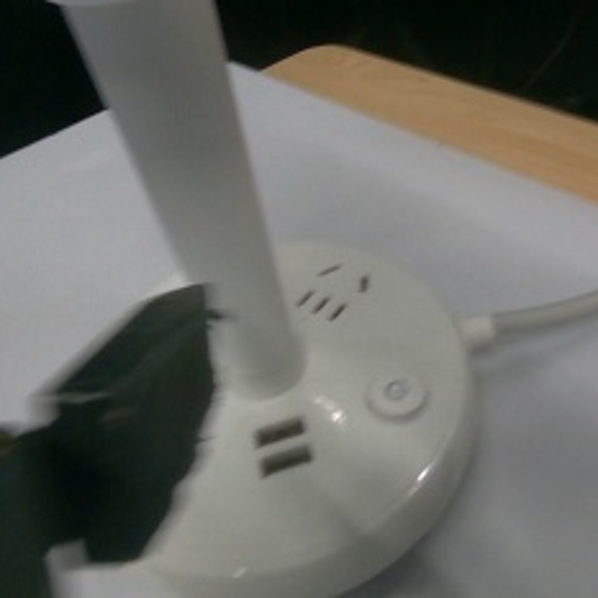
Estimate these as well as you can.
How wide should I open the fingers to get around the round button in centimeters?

1.5 cm.

